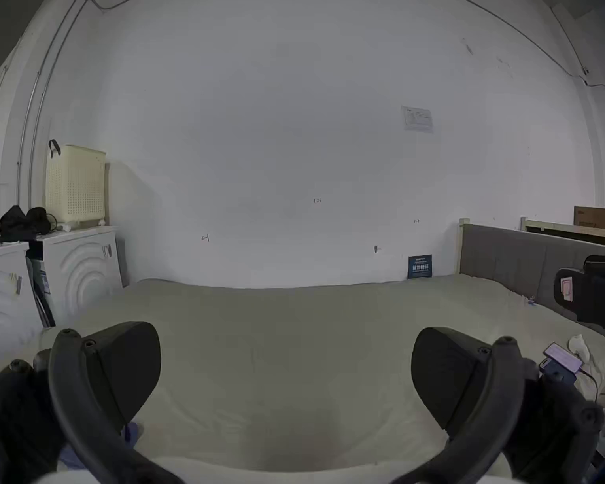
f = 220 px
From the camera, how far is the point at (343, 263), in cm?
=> 125.9 cm
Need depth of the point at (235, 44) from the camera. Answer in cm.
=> 102.3 cm
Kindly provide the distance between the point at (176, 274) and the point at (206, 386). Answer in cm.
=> 96.5 cm
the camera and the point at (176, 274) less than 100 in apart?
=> Yes
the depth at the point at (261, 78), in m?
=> 1.077 m
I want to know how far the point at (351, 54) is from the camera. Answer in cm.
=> 106.3 cm
